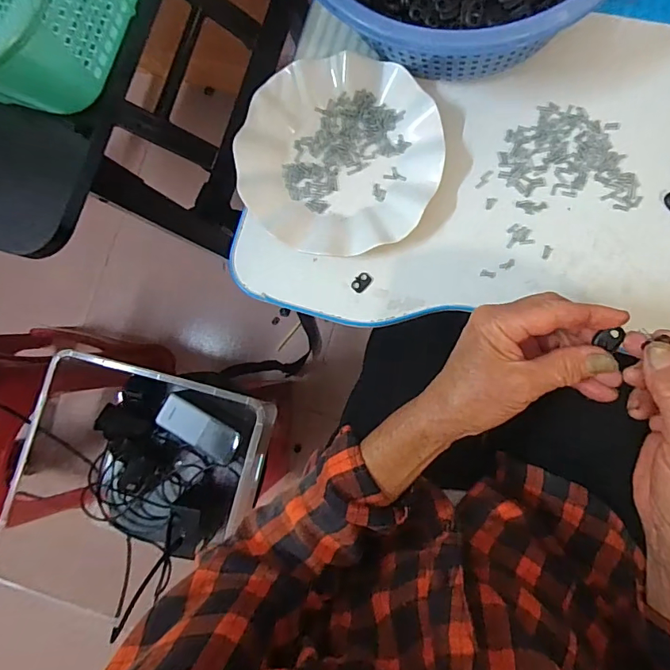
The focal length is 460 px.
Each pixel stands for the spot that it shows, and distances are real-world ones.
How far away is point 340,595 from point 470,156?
1.273ft

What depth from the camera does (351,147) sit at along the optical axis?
0.410 meters

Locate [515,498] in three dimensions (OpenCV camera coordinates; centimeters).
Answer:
(17.7, 15.5, 44.8)

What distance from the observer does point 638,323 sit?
355mm

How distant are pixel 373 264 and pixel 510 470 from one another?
0.247 m

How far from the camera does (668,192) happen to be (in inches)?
13.90

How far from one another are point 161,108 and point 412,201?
12.91 inches

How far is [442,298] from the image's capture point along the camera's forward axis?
15.46 inches

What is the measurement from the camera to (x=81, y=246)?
119.4 centimetres

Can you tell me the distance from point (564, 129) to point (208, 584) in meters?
0.458

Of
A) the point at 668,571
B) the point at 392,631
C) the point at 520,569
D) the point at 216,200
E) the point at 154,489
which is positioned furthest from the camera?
the point at 154,489

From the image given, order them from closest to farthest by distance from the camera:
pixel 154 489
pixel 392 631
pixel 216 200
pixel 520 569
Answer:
pixel 392 631, pixel 520 569, pixel 216 200, pixel 154 489

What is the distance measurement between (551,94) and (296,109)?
0.233 metres

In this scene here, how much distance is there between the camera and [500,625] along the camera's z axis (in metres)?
0.307

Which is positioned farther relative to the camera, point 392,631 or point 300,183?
point 300,183

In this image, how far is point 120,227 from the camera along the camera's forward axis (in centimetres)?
124.8

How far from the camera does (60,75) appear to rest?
0.995 feet

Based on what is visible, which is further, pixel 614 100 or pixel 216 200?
pixel 216 200

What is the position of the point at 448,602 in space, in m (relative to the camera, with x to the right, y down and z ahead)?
(0.077, 0.174, 0.318)

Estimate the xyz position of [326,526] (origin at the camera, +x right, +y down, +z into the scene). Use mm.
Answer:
(-4, 139, 361)

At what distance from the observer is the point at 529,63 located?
0.381 metres

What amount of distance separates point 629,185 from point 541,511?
30.7 centimetres

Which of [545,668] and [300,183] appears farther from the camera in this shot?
[300,183]
